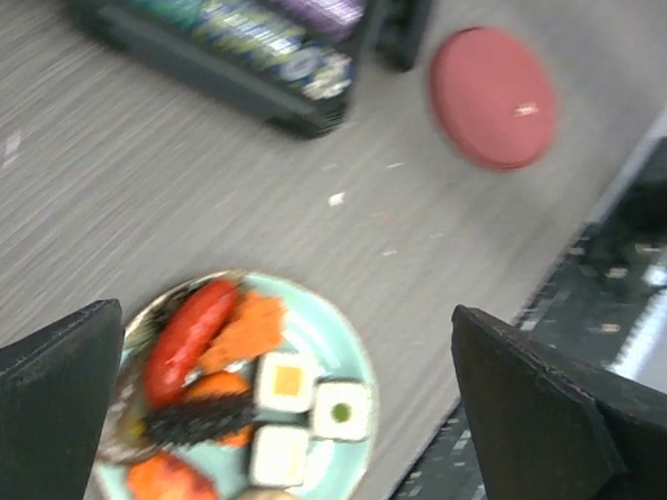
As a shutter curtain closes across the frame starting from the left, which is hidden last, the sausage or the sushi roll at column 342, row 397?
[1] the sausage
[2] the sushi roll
2

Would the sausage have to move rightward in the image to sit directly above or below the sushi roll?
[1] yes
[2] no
1

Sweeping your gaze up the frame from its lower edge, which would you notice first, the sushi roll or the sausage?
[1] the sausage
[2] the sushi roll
2

